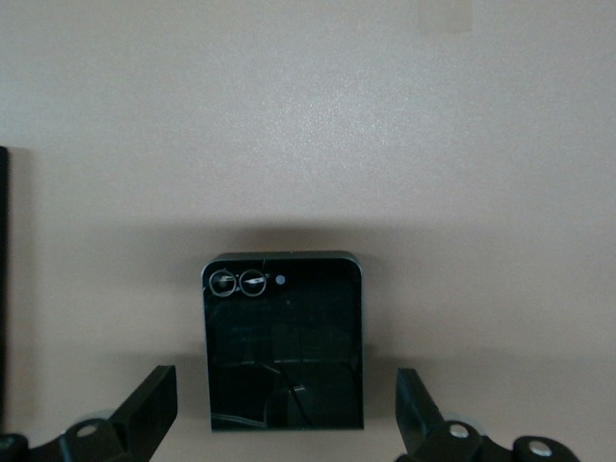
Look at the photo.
hey which is further back, the spot at (587, 406) or the spot at (236, 319)
The spot at (587, 406).
What distance separates the spot at (466, 130) from the camera? No need to be exact.
17 centimeters.
How far from the camera would you say the spot at (43, 76) is? No need to be exact.
17 centimeters.
What's the distance from my viewpoint to the spot at (554, 190)? No need to be exact.
17 centimeters.
In this image, is the spot at (275, 120) over 40 centimeters away from the camera? Yes or no?
No.
How far back from the lens is the spot at (230, 149)? No need to be exact.
17 centimeters.
Any idea how far the spot at (275, 120) is from the spot at (43, 76)? No need to be exact.
11 centimeters.
Determine the distance from the spot at (466, 130) to the spot at (587, 406). No need to be exact.
15 centimeters.
